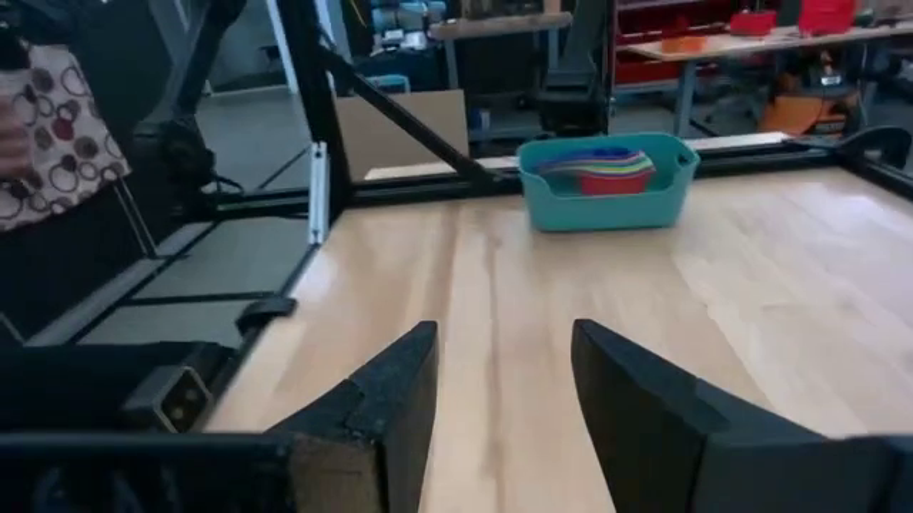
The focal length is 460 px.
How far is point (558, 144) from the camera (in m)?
0.593
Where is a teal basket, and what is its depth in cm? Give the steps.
Location: (565, 211)
Edges: (522, 185), (692, 178)
Apparent size = √((692 − 522)² + (185 − 178)²) = 170 px
Real size ≈ 18.3 cm
Depth = focal length × real size / apparent size = 460 × 18.3 / 170 = 49.5 cm
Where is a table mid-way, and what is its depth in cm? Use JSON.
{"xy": [762, 291], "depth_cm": 41.3}
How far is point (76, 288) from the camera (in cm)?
192.8
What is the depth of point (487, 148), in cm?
267.2
